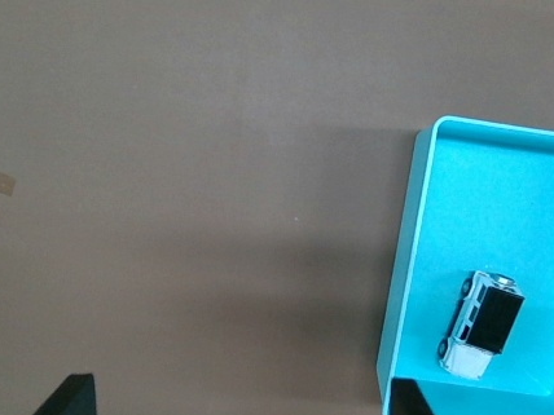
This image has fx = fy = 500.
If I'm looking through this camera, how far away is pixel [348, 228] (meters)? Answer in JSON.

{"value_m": 0.589}

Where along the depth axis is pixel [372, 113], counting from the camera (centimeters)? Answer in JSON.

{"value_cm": 57.3}

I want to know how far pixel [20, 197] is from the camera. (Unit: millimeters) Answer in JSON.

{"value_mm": 595}

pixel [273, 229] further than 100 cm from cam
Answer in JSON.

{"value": false}

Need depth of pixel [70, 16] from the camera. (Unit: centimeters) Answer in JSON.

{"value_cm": 57.0}

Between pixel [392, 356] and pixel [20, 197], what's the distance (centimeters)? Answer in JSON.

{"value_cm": 46.2}

